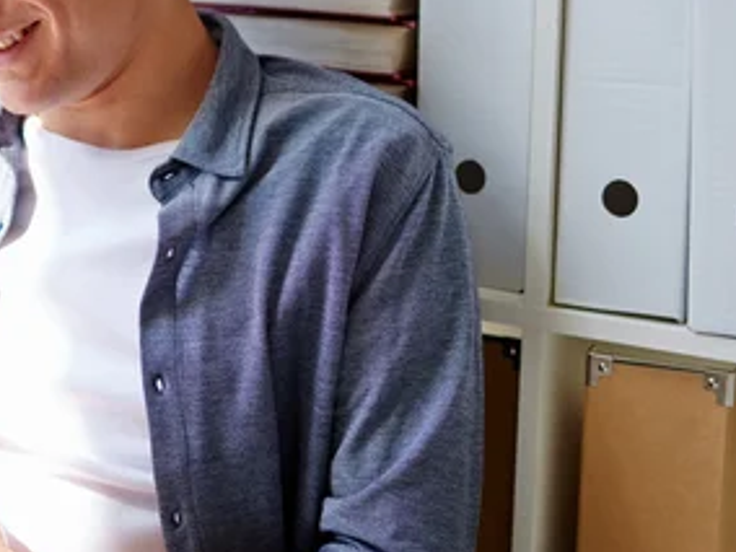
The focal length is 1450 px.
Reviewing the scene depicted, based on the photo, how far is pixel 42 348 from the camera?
1.16 metres

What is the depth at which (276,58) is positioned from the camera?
4.05 feet

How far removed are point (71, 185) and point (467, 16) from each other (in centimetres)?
36

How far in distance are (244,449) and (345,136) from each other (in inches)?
9.7

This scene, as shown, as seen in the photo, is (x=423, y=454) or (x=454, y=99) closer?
(x=423, y=454)

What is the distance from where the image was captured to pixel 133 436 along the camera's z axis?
44.5 inches

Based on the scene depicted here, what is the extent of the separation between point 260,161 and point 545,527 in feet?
1.38

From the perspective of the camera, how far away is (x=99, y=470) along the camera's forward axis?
3.72 ft

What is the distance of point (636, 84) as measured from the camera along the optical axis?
114 centimetres

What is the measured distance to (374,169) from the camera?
3.50ft

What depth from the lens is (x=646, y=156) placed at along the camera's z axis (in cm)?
115

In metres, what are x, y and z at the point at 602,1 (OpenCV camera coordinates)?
(0.18, -0.21, 1.14)

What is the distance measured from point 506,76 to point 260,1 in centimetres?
26

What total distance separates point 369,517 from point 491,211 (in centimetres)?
32

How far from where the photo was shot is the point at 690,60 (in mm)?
1110

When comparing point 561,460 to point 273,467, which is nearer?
point 273,467

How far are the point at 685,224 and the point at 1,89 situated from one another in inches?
21.6

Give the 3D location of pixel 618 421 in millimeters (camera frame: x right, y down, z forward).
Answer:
(206, 119, 1217)

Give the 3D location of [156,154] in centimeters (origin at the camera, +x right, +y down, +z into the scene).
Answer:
(-17, -10, 116)

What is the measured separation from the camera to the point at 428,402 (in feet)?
3.43
